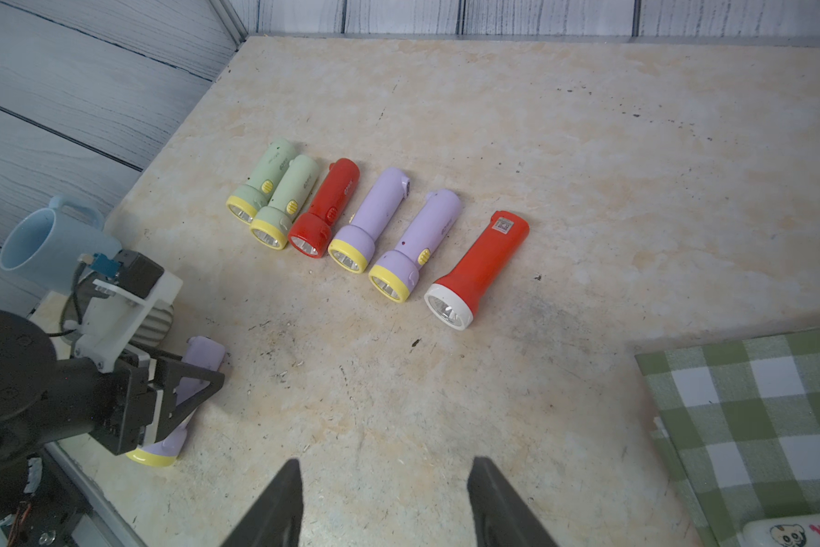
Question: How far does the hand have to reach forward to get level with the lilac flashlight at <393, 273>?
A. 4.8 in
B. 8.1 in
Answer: B

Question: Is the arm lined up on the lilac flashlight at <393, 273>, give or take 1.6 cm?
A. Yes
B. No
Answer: B

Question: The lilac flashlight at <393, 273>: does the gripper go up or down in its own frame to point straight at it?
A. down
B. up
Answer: A

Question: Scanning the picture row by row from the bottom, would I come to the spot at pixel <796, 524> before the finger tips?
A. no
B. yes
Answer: B

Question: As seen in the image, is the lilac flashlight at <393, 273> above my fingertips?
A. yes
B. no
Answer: A

